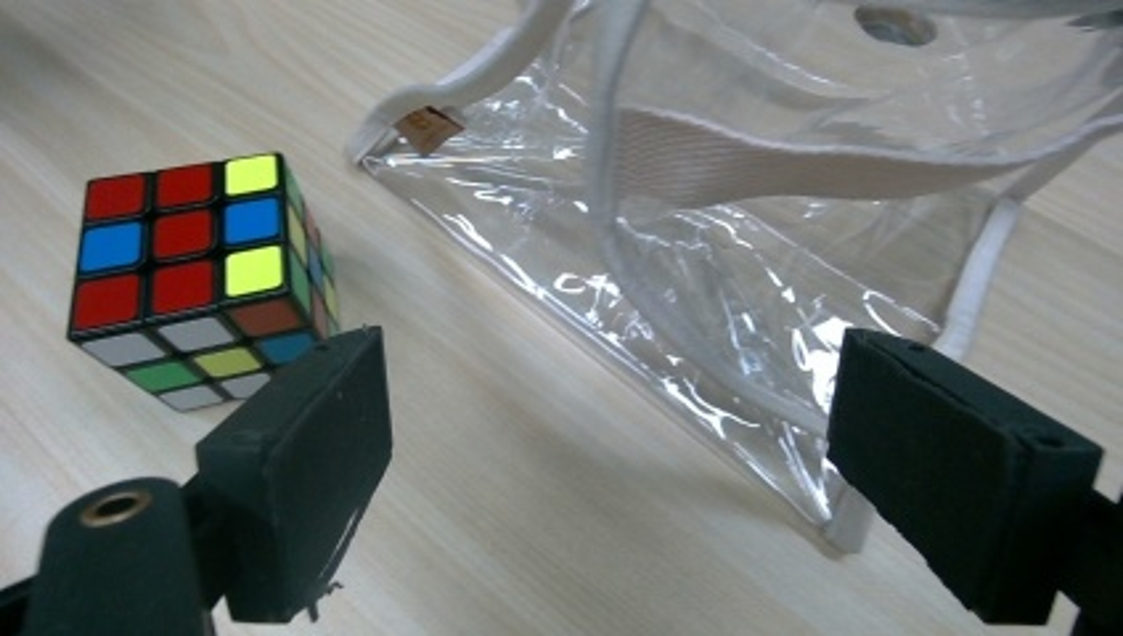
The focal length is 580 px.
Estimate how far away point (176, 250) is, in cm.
16.0
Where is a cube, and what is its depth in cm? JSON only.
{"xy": [199, 271], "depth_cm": 15.7}
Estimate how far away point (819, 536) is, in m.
0.19
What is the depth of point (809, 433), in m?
0.21
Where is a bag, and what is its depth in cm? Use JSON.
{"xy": [740, 226], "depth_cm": 25.3}
